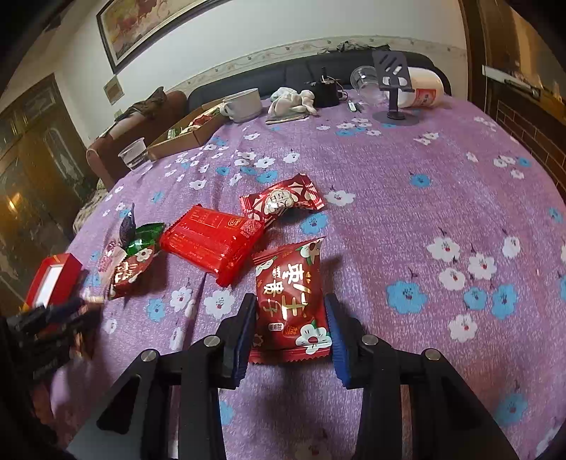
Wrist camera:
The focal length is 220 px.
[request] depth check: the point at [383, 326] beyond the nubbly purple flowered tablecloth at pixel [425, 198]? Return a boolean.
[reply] false
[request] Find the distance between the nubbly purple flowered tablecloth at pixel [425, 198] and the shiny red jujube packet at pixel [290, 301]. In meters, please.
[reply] About 0.149 m apart.
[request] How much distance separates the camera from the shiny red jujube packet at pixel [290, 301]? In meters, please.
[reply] It's about 0.108 m away.
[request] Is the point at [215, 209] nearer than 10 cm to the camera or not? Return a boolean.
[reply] false
